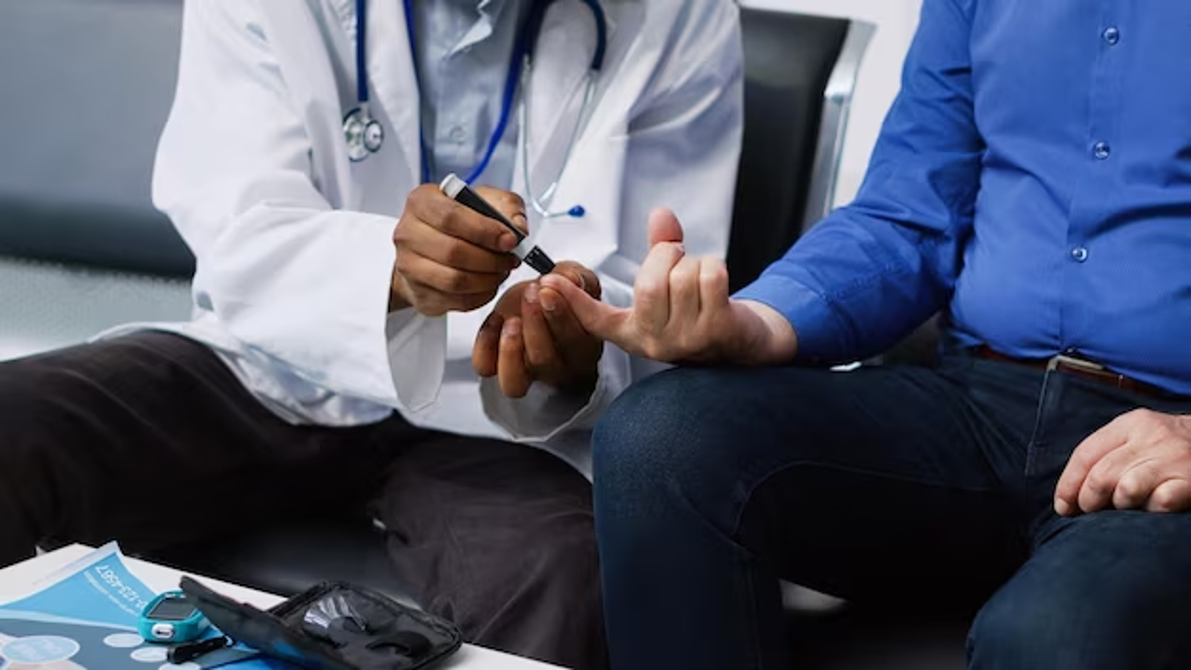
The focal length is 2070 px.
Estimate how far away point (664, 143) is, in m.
1.85
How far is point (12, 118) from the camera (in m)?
2.18
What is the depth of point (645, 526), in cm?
136.8
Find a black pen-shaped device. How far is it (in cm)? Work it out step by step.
Pixel: (491, 212)
Endpoints: (444, 179), (552, 271)
Apparent span = √((552 − 444)² + (271 − 179)²) = 142 px
Physical span ≈ 10.0 cm
Distance from the camera = focal length × physical span ÷ apparent span = 2070 × 10.0 ÷ 142 = 145.8 cm
